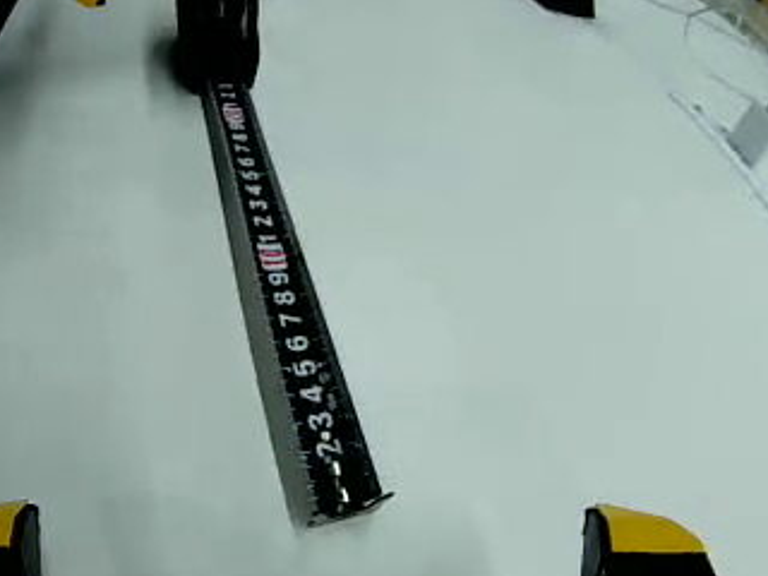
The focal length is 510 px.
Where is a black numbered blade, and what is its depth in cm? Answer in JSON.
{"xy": [303, 390], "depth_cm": 16.9}
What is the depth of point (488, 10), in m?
0.392
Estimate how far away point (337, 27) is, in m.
0.342
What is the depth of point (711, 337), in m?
0.207
